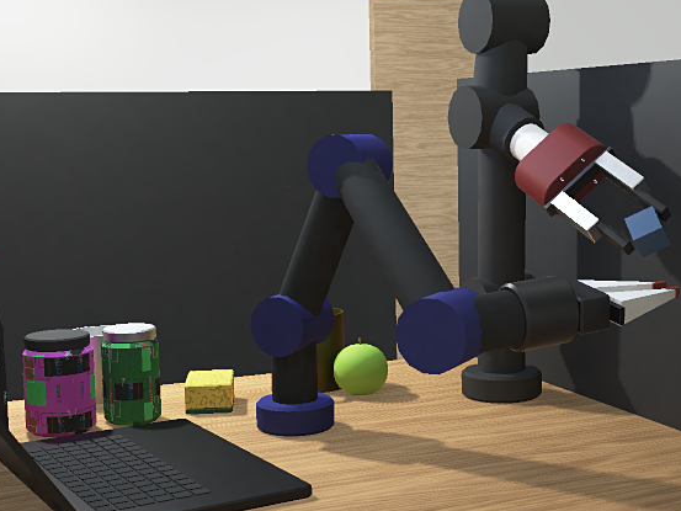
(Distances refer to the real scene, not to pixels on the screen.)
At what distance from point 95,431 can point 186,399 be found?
15.1cm

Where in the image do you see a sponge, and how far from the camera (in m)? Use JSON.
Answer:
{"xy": [209, 392], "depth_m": 1.541}

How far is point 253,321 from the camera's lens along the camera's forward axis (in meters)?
1.429

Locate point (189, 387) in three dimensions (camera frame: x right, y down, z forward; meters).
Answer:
(-0.193, 0.168, 1.539)

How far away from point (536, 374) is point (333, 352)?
280 mm

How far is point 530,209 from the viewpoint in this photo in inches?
66.23

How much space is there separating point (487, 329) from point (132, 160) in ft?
3.308

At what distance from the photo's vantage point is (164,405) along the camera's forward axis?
1.596m

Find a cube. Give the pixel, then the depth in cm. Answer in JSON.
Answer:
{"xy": [648, 232], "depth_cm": 129.5}

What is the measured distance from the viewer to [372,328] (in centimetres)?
217.0

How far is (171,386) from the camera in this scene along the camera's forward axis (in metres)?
1.715

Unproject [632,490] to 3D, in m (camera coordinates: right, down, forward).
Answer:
(0.289, 0.233, 1.174)

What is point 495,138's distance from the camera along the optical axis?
1494 mm

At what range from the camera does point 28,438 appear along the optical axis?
1.444 meters

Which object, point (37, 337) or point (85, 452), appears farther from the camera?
point (37, 337)

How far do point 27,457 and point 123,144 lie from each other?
99.9 centimetres

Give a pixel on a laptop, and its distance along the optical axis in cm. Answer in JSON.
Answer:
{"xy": [121, 466], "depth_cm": 127.0}

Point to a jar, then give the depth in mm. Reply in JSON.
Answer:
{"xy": [131, 374], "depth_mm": 1482}

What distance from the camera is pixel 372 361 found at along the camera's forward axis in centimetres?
159.5
